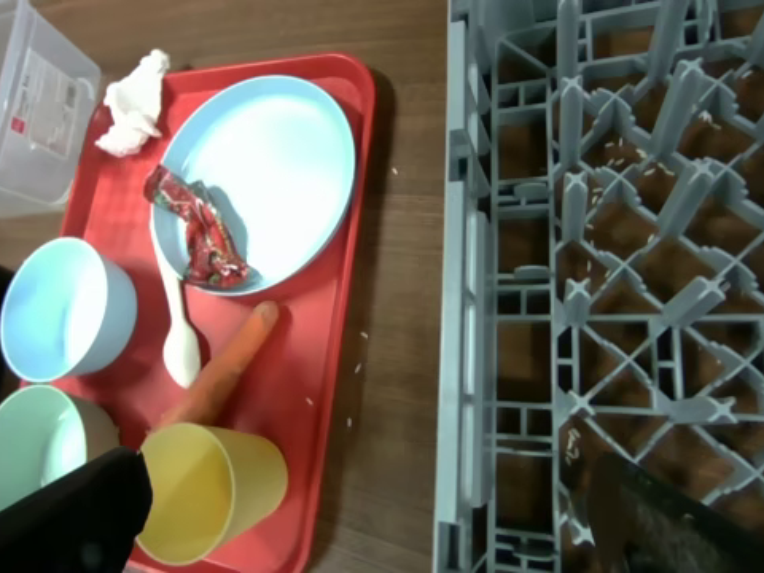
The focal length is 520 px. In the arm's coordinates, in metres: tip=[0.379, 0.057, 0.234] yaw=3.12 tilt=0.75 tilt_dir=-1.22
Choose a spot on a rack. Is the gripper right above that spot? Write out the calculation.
Rack: pixel (672, 271)
Where the gripper would land: (473, 443)
Error right in the picture ≈ 0.110 m
Error up in the picture ≈ 0.095 m
Picture right, in the arm's axes = (cos(yaw), sin(yaw)) = (cos(3.12), sin(3.12)) = (-1.000, 0.022)
Picture up, in the arm's axes = (-sin(yaw), cos(yaw)) = (-0.022, -1.000)
Move = error right × picture right + error up × picture up = 0.110 × (-1.000, 0.022) + 0.095 × (-0.022, -1.000) = (-0.112, -0.093) m
Target = tip + move = (0.379, 0.057) + (-0.112, -0.093) = (0.267, -0.036) m
Length of the move = √((-0.112)² + (-0.093)²) = 0.146 m
Lined up (within 0.02 m)? 0.146 ≥ 0.02, so no
